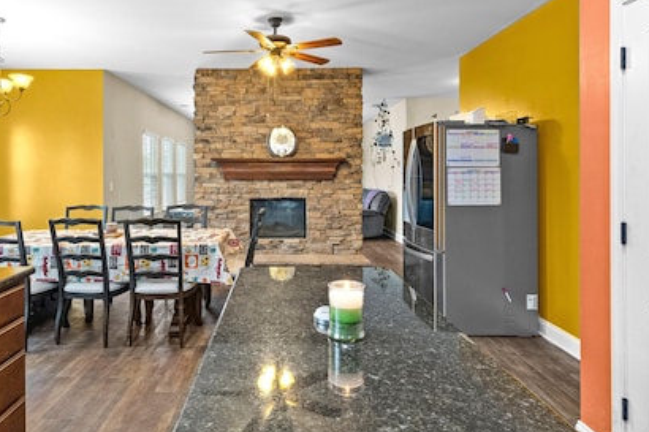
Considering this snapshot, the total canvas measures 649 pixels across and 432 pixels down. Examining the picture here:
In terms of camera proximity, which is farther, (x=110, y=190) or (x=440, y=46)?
(x=110, y=190)

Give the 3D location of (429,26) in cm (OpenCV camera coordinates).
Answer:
(92, -169, 435)

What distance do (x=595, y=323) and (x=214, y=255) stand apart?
7.63ft

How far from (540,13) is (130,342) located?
4.02 m

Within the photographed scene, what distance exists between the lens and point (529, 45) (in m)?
4.14

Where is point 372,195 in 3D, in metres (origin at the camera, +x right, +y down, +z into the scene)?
(0.90, -0.43, 9.75)

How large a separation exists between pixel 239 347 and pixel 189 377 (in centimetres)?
214

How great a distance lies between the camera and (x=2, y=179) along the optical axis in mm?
5588

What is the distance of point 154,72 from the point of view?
5.96m

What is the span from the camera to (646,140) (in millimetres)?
1957

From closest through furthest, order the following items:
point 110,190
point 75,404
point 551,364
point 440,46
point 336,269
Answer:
1. point 336,269
2. point 75,404
3. point 551,364
4. point 440,46
5. point 110,190

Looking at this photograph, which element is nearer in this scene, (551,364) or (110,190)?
(551,364)

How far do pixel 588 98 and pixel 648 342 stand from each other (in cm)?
102

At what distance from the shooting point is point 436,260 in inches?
154

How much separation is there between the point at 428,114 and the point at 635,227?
6.55 metres

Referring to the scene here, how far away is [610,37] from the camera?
6.92 ft

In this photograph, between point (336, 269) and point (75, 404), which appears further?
point (75, 404)

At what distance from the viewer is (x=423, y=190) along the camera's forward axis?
4085 mm

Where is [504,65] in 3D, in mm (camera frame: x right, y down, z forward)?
(1624, -1390, 4585)

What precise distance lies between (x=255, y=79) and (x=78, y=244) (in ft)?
10.9

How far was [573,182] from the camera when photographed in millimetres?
3613

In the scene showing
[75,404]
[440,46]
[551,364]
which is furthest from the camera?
[440,46]

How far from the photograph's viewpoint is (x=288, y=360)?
1075 mm
